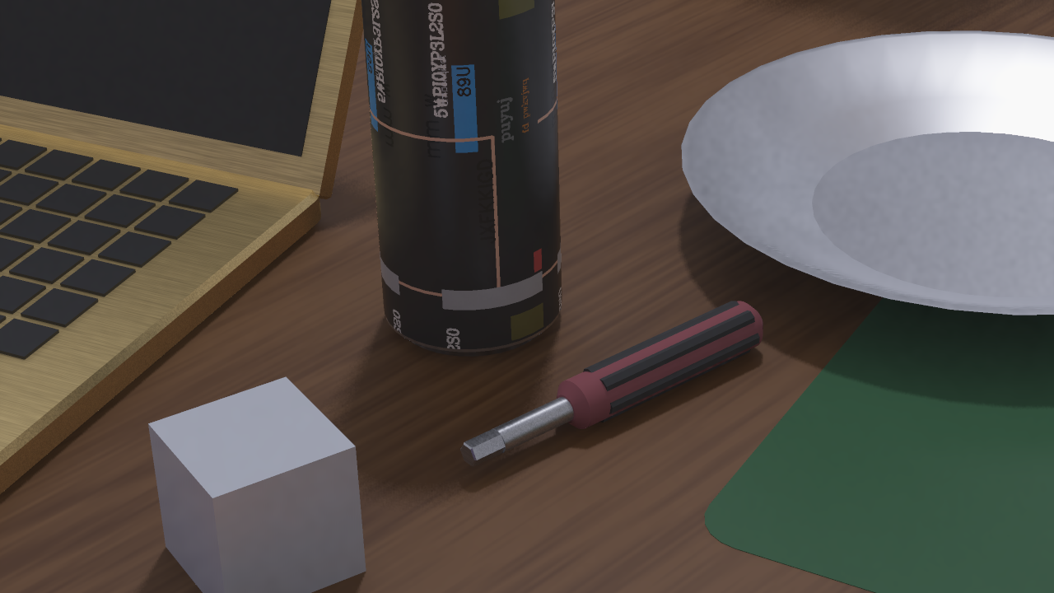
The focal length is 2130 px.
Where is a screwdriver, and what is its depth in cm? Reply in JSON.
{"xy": [631, 377], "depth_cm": 58.2}
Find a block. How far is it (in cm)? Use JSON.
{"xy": [258, 493], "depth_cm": 50.3}
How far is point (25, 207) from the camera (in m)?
0.681
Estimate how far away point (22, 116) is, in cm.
73.1
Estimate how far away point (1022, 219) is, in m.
0.671
